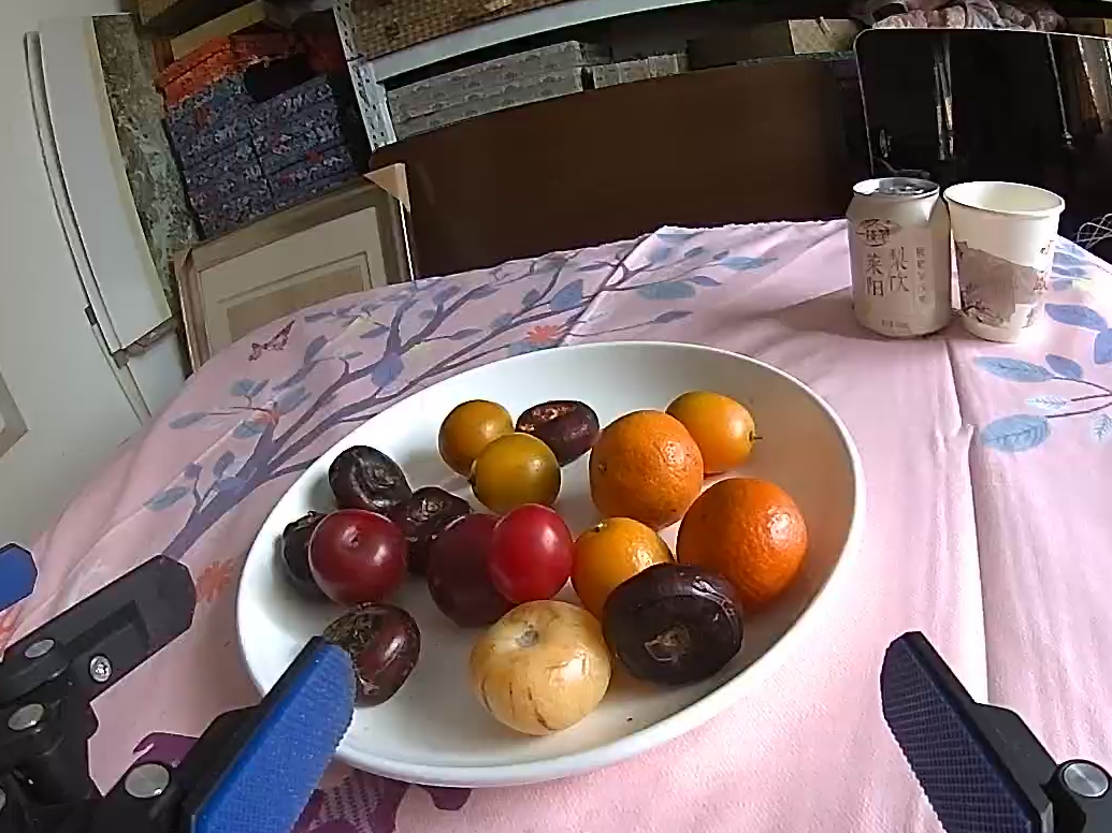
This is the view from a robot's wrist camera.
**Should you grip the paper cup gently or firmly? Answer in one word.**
Gently

**Which is closest to the camera between the pale tan fruit seen at 542,667 and the white plate seen at 821,412?**
The pale tan fruit, I think.

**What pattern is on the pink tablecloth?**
Branches with bluish leaves

**Tell me how wide the pale tan fruit seen at 542,667 is.**
Close to 40 mm.

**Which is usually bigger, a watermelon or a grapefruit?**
A watermelon

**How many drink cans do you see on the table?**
Just one

